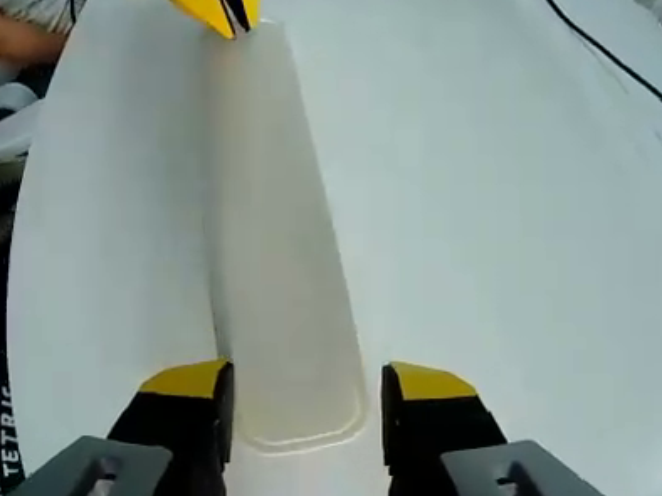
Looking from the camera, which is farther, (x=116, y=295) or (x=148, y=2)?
(x=148, y=2)

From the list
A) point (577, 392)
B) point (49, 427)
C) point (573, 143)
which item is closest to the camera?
point (49, 427)

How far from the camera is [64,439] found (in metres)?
0.13

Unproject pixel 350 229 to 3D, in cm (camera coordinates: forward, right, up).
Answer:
(18.4, 1.0, 1.0)

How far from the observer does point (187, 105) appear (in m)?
0.20

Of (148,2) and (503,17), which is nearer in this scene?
(148,2)

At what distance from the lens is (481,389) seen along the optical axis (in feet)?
0.53

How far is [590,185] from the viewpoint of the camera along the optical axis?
0.706 feet

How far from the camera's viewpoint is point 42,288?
0.15 meters

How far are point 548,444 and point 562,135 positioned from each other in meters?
0.22

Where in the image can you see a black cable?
(649,86)

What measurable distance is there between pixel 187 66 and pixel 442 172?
190mm

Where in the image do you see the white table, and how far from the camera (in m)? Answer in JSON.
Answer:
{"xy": [499, 192], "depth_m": 0.202}

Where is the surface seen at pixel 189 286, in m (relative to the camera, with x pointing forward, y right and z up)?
(0.165, -0.069, -0.020)

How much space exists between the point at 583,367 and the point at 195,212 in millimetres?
246

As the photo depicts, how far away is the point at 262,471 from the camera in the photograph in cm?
13.9

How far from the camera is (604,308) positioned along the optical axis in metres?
0.18

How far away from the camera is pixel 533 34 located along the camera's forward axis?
28.0cm

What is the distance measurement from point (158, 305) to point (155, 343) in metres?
0.02
